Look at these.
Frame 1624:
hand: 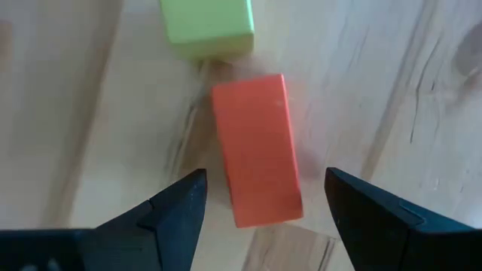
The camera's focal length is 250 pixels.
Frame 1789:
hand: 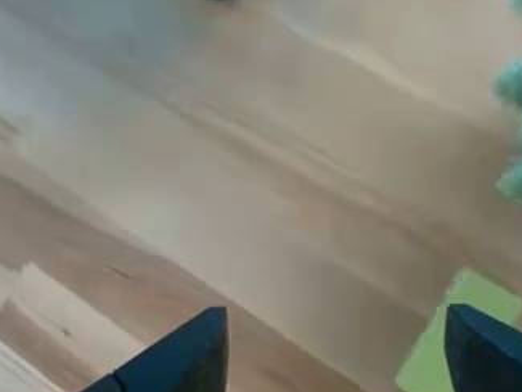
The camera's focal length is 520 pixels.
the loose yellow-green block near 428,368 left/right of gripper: right
